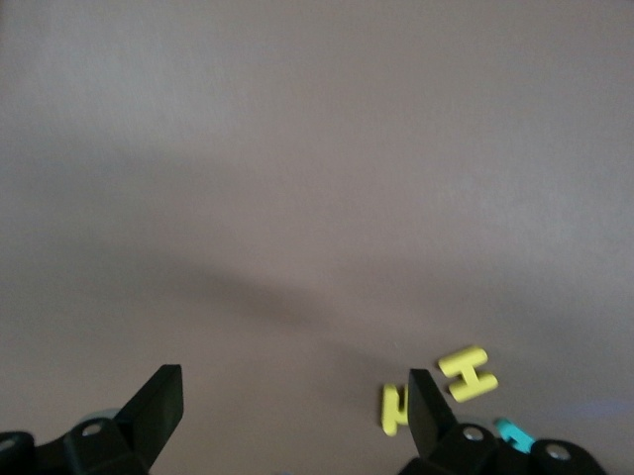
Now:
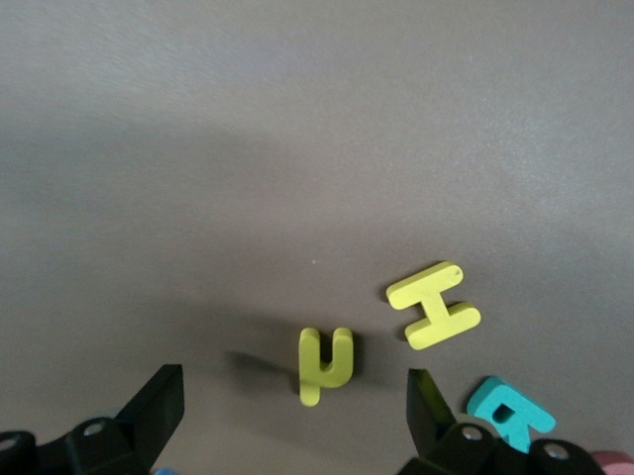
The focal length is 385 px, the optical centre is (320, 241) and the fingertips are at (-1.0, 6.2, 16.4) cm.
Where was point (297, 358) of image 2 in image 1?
[382, 402]
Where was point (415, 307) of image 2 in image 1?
[458, 375]
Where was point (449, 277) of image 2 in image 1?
[478, 356]
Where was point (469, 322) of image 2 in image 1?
[491, 385]
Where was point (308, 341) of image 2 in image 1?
[391, 393]
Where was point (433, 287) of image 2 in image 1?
[468, 362]
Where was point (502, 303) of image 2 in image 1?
[512, 374]
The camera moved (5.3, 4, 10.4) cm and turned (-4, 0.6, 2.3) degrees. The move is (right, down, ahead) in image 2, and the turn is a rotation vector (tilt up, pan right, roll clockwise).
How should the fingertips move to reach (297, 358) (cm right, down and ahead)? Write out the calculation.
In image 1: (382, 402)
Lens distortion: small
With the camera's turn undone = (382, 402) rotated by (4, -0.6, -2.3) degrees = (382, 369)
Shift in x = 382 - 297 = 85 px
Pixels from centre = 382 - 320 = 62 px
Depth = (focal length * move right - pixels from centre * move ahead) / shift = (385 * 5.3 - 62 * 10.4) / 85 = (2040.5 - 644.8) / 85 = 1395.7 / 85 = 16.4 cm
Right of the camera = (x - centre x) * depth / focal length = (297 - 320) * 16.4 / 385 = -1.0 cm
Down from the camera = (y - centre y) * depth / focal length = (358 - 241) * 16.4 / 385 = 5.0 cm
From the fingertips = (right, down, depth) - fingertips = (-1.0, 5.0, 16.4) - (-1.0, 6.2, 16.4) = (0.0, -1.2, 0.0) cm
Would closing now pinch that exact spot? maybe
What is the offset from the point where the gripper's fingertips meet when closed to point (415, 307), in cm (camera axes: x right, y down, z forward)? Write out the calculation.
In image 1: (458, 375)
Lens distortion: small
With the camera's turn undone = (458, 375) rotated by (4, -0.6, -2.3) degrees = (455, 340)
Shift in x = 455 - 415 = 40 px
Pixels from centre = 455 - 320 = 135 px
Depth = (focal length * move right - pixels from centre * move ahead) / shift = (385 * 5.3 - 135 * 10.4) / 40 = (2040.5 - 1404) / 40 = 636.5 / 40 = 15.9 cm
Right of the camera = (x - centre x) * depth / focal length = (415 - 320) * 15.9 / 385 = 3.9 cm
Down from the camera = (y - centre y) * depth / focal length = (307 - 241) * 15.9 / 385 = 2.7 cm
From the fingertips = (right, down, depth) - fingertips = (3.9, 2.7, 15.9) - (-1.0, 6.2, 16.4) = (4.9, -3.5, -0.5) cm
Would closing now pinch that exact spot? no
